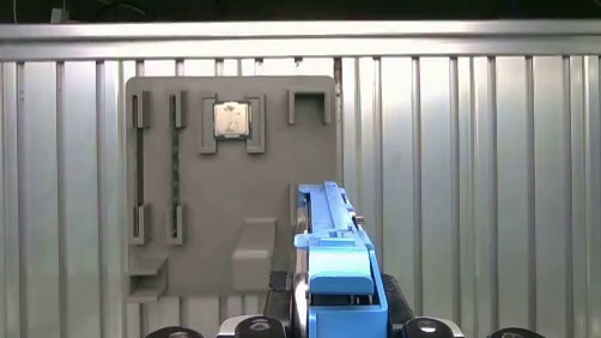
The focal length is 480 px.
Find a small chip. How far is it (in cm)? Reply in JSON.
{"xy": [232, 119], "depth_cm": 45.9}
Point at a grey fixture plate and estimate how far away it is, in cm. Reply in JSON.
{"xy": [192, 187], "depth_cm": 46.9}
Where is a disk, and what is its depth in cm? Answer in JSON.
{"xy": [337, 277], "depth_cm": 12.9}
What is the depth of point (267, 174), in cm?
47.1
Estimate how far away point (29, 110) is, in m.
0.472
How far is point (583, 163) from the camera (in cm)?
49.5
